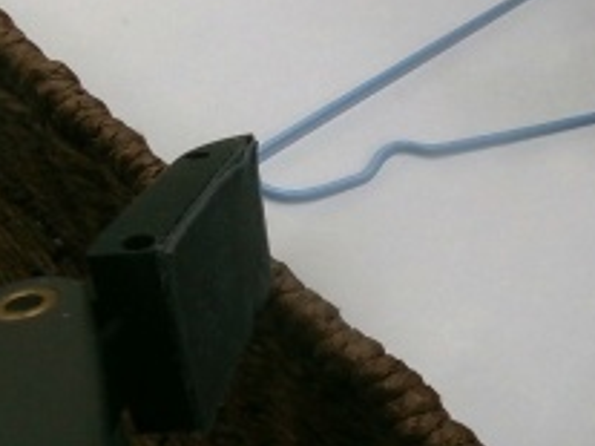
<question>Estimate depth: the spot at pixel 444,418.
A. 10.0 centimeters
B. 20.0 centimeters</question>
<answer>A</answer>
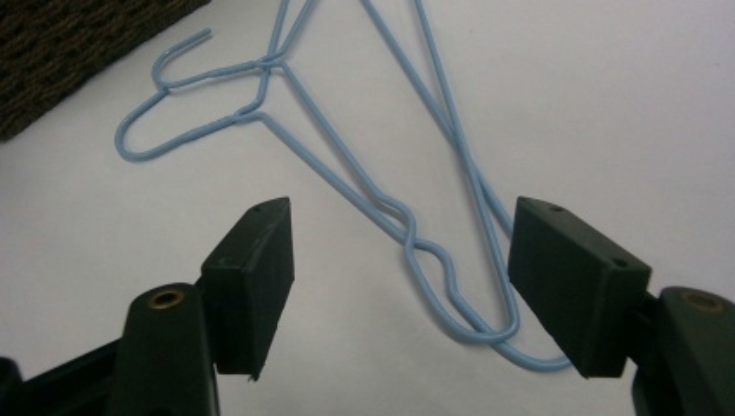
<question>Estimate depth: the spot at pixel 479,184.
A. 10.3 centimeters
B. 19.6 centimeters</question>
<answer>B</answer>
